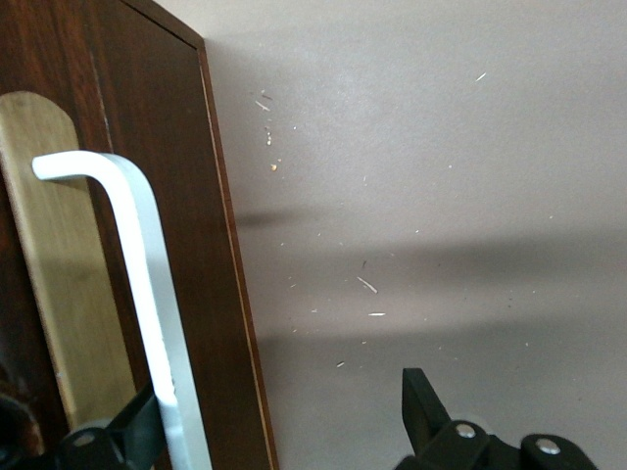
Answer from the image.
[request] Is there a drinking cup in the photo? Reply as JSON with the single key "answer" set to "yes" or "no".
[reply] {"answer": "no"}
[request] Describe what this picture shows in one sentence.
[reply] A dark brown wooden panel with a pale wood strip and a white handle stands beside a grey surface scattered with small bits of debris, with black gripper parts at the bottom edge.
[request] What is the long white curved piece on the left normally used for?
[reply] Gripping and pulling something open
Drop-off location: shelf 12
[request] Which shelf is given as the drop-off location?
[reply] Shelf 12
[request] I'm checking: the point at <50, 245> further than 25 cm from the camera? Answer in JSON.
[reply] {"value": false}
